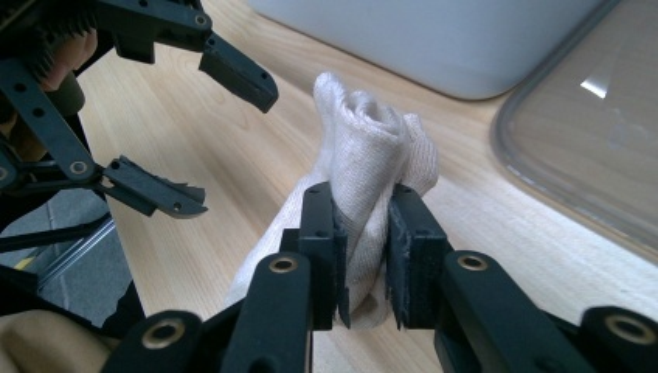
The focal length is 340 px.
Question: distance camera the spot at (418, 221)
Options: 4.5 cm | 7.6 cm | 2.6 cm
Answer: 7.6 cm

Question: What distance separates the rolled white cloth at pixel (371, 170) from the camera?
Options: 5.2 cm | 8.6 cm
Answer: 8.6 cm

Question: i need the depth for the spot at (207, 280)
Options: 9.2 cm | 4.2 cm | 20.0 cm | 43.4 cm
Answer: 20.0 cm

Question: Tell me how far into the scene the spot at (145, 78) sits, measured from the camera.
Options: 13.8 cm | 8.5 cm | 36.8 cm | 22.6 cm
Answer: 36.8 cm

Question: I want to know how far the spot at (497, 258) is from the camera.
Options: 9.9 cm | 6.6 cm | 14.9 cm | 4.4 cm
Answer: 14.9 cm

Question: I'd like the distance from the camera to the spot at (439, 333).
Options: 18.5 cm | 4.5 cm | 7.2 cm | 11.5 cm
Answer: 7.2 cm

